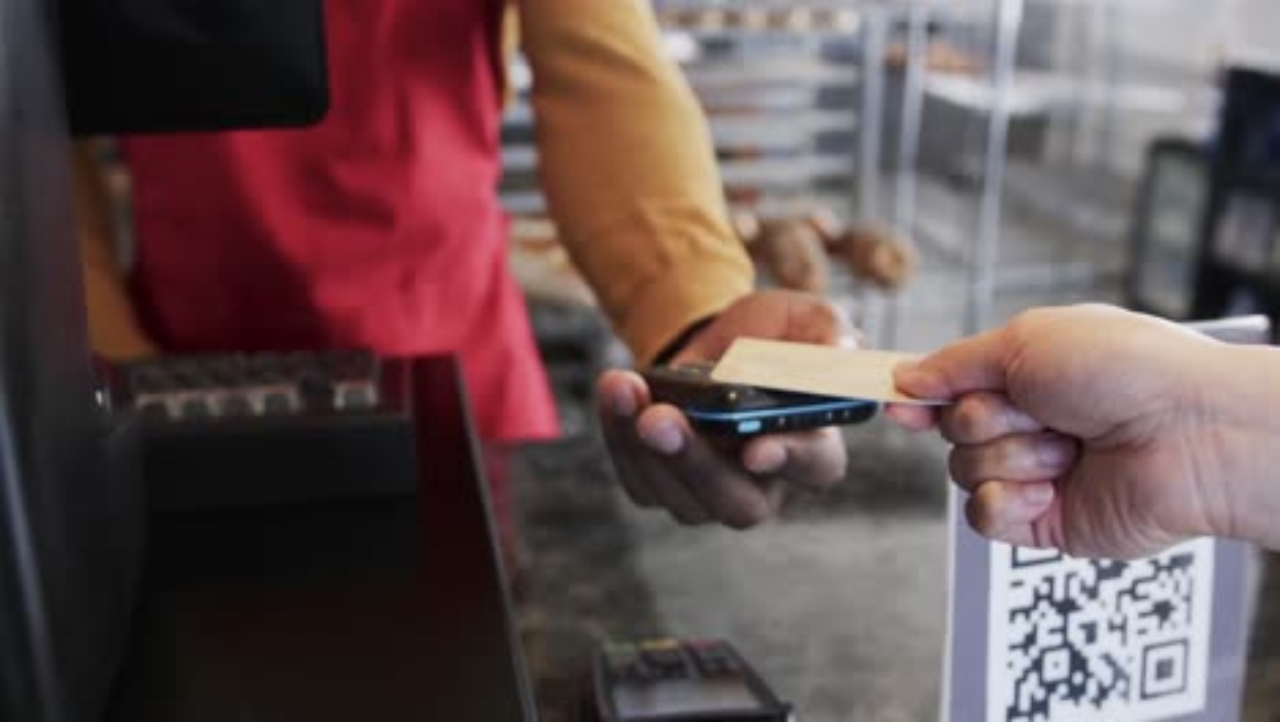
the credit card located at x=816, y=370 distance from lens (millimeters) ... 696
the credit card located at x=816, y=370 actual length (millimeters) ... 80
